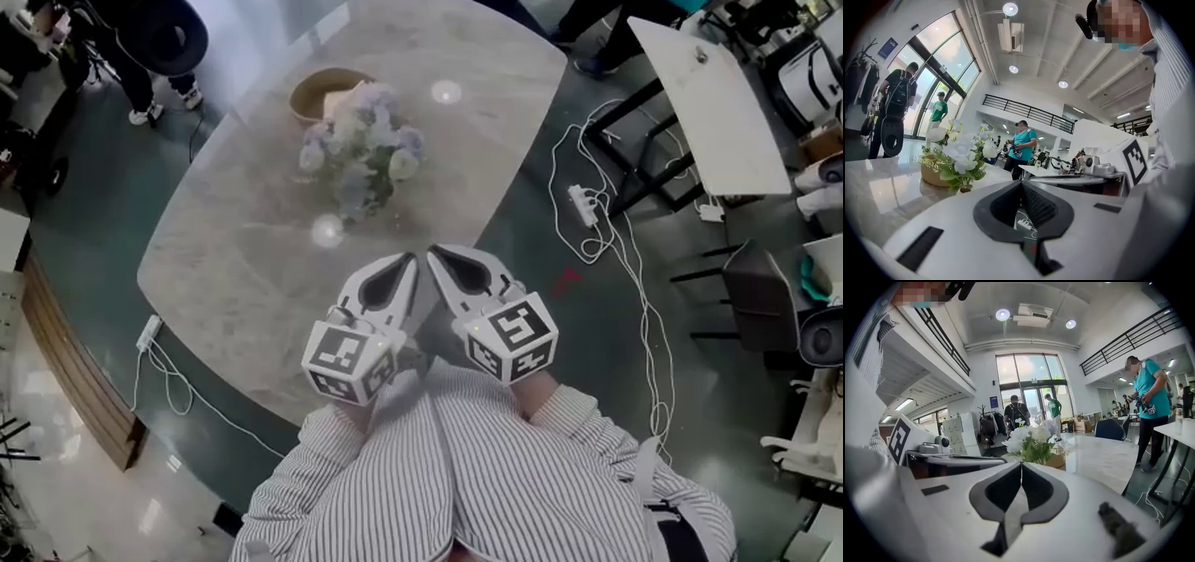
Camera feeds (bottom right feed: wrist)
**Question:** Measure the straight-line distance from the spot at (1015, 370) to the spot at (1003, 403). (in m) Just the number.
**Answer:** 1.7

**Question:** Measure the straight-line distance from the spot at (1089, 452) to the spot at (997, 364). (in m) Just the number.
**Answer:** 4.4

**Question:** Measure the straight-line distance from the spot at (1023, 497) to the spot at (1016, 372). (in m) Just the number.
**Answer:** 4.2

